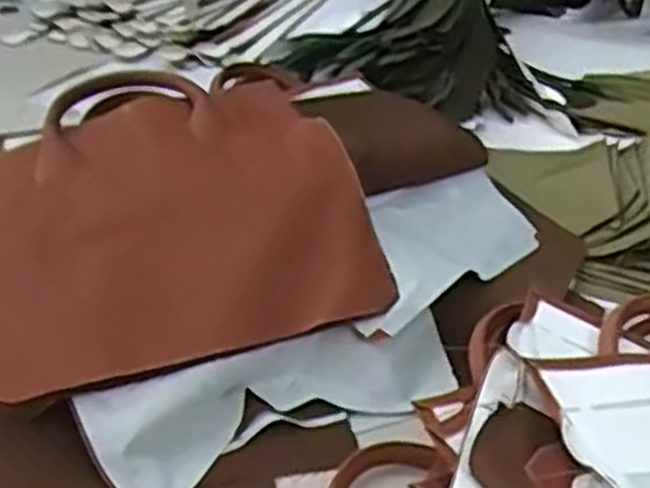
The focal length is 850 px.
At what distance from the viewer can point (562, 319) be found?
501mm

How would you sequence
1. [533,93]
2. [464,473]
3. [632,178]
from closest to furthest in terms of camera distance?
[464,473] < [632,178] < [533,93]

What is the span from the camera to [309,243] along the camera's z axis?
524mm

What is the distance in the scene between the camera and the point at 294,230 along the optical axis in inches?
20.94

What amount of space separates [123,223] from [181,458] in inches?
5.66

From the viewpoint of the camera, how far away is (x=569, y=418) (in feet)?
1.37

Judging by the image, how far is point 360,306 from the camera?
52.8cm

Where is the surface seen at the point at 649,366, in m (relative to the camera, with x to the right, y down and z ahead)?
(0.179, 0.068, 0.478)

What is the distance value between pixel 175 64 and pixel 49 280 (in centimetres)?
64.5

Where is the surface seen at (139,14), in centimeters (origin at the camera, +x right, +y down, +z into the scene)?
(-26.4, -32.7, 120.0)

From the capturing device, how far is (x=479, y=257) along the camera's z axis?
2.119 feet

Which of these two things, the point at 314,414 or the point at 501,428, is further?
the point at 314,414

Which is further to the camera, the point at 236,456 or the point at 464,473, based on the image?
the point at 236,456

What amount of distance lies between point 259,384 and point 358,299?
3.15 inches

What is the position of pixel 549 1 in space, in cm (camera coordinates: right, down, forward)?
(34.8, -37.6, 133.2)

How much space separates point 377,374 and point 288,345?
0.220 ft

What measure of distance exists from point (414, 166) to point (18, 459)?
37.4 centimetres

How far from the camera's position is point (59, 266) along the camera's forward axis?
0.47m

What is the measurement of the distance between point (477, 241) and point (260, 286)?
21.3 cm

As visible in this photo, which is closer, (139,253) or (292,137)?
(139,253)

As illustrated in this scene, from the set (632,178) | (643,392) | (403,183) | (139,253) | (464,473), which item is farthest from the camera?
(632,178)

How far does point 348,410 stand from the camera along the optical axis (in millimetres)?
533

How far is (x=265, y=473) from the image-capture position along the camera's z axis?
48.4 cm
